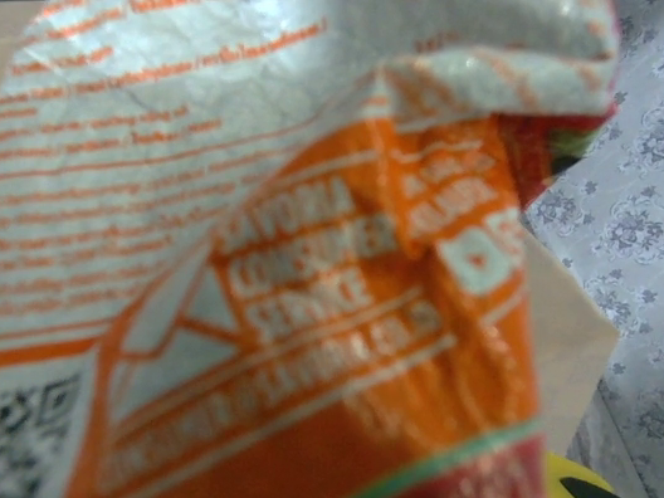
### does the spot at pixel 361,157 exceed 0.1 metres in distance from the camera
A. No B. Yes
A

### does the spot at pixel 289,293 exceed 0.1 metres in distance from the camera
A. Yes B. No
B

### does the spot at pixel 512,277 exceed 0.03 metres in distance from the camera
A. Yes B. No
A

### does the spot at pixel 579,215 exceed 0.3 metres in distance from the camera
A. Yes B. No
A

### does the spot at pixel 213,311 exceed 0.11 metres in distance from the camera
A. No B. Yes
A

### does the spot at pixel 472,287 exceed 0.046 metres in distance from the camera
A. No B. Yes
B

